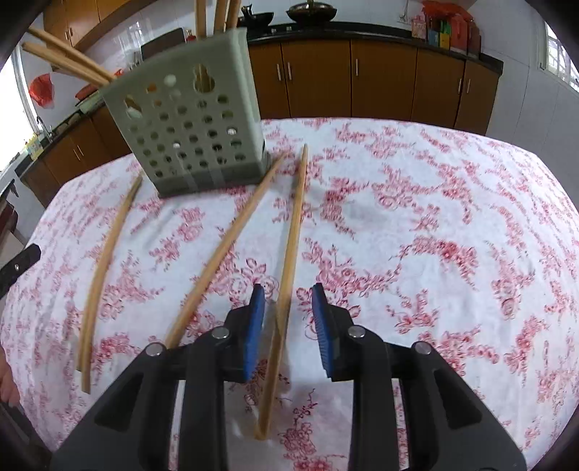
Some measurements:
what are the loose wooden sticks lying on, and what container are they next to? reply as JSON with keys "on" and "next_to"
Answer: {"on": "floral tablecloth", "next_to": "green perforated holder"}
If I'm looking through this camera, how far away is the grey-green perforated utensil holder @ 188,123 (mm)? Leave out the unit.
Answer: 156
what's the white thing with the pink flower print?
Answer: a floral tablecloth
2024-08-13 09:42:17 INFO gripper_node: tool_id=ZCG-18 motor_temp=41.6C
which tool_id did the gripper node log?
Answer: The gripper node logged tool_id ZCG-18.
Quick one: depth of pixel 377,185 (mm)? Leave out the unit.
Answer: 195
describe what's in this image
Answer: A black robot gripper reaches over a flower-patterned table with several thin wooden sticks and a perforated green holder on it, in a kitchen with brown cabinets.
